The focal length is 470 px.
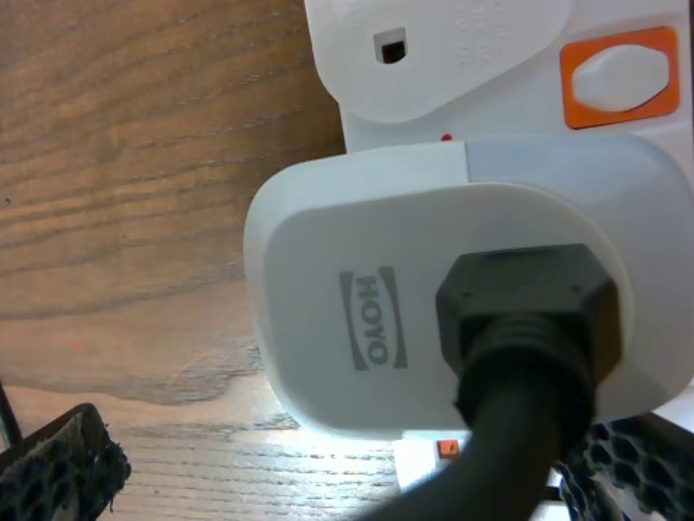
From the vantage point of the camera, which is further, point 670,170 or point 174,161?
point 174,161

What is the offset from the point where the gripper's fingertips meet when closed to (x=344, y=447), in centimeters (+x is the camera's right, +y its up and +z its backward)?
(0.6, -2.4, -5.3)

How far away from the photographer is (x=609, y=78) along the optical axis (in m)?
0.089

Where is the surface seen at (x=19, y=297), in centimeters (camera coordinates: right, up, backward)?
(-12.3, -1.4, -16.7)

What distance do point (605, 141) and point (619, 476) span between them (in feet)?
0.166

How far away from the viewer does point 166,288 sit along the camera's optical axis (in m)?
0.151

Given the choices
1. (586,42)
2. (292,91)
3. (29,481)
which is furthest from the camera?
(292,91)

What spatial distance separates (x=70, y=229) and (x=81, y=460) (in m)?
0.103

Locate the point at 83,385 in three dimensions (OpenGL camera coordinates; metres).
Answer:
(-0.099, -0.047, -0.169)

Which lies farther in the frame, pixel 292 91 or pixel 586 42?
pixel 292 91

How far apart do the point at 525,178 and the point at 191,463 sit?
0.152 metres

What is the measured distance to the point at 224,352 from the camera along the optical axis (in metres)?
0.150

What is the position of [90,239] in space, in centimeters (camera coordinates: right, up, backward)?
(-8.8, 0.7, -15.4)

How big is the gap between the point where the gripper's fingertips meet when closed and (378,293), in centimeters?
3.8

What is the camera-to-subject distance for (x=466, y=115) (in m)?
0.093

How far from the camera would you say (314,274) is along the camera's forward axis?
0.250ft

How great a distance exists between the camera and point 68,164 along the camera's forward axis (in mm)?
149

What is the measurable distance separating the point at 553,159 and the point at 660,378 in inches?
1.33

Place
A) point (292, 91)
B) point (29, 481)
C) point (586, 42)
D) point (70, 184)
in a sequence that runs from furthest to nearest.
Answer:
point (70, 184) → point (292, 91) → point (586, 42) → point (29, 481)

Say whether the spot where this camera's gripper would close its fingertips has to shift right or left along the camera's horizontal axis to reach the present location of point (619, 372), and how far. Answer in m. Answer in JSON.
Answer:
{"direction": "right", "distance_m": 0.045}

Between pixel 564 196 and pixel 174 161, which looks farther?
pixel 174 161

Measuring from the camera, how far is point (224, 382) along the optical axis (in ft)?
0.502

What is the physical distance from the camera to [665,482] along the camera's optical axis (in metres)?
0.070

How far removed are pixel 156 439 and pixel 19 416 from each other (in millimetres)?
66

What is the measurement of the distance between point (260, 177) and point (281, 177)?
0.193ft

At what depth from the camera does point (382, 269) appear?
0.238 feet

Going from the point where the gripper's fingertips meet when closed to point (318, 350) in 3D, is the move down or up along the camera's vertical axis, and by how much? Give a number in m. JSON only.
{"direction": "up", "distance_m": 0.019}
